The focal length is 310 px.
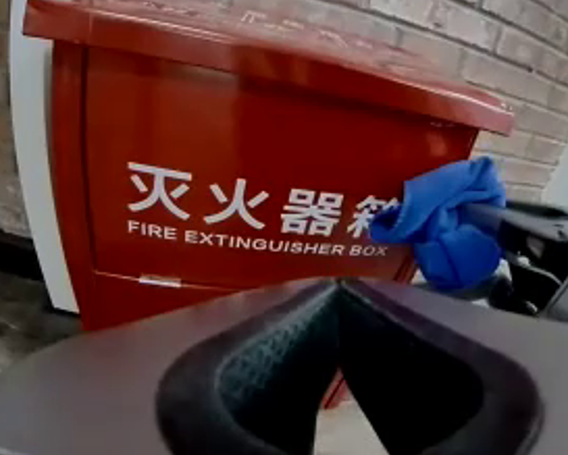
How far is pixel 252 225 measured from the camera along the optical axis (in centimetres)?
25.6

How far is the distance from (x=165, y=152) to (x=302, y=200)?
4.16 inches

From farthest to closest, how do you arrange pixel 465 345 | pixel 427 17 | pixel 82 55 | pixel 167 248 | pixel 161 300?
pixel 427 17
pixel 161 300
pixel 167 248
pixel 82 55
pixel 465 345

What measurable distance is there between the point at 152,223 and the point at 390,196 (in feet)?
0.623

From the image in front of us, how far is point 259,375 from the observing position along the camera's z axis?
0.278 feet

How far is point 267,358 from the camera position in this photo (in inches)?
3.39

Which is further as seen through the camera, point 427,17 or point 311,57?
point 427,17

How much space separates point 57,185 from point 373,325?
0.813ft

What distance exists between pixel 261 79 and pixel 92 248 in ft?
0.671

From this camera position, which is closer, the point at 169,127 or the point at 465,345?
the point at 465,345

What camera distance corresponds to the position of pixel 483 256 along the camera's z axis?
22.8 centimetres

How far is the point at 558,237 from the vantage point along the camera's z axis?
0.515ft

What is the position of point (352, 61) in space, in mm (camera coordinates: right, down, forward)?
(43, -106, 179)

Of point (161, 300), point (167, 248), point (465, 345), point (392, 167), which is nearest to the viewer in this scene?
point (465, 345)

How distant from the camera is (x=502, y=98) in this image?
441 mm

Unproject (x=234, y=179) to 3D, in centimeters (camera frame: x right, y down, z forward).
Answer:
(-3.6, -3.3, 22.8)

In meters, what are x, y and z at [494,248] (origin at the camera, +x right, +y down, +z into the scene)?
(0.156, 0.024, 0.212)

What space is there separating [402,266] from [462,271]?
71 millimetres

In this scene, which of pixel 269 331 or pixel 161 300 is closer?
pixel 269 331

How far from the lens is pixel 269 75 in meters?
0.175

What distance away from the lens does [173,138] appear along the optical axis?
205 mm

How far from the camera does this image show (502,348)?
0.207 ft

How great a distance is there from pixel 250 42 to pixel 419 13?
34.0cm
